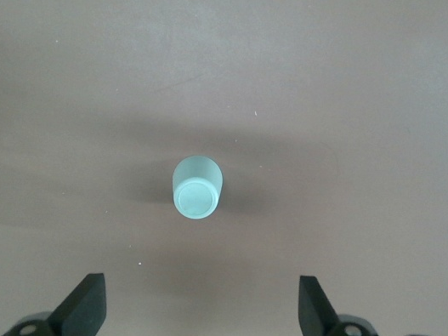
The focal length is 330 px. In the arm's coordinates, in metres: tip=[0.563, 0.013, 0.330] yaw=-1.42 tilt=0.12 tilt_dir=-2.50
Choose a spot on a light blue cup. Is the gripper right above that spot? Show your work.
Light blue cup: pixel (197, 179)
Going straight down, the gripper lands at: (205, 156)
Gap right in the image ≈ -0.010 m
Gap up in the image ≈ -0.014 m
Image right, in the arm's axes = (cos(yaw), sin(yaw)) = (cos(-1.42), sin(-1.42)) = (0.150, -0.989)
Image up, in the arm's axes = (-sin(yaw), cos(yaw)) = (0.989, 0.150)
Move = gap right · image right + gap up · image up = -0.010 · (0.150, -0.989) + (-0.014) · (0.989, 0.150) = (-0.015, 0.008) m
Target = tip + move = (0.563, 0.013) + (-0.015, 0.008) = (0.548, 0.021) m
Length of the move = √((-0.015)² + 0.008²) = 0.017 m
Lined up (within 0.02 m)? 0.017 < 0.02, so yes
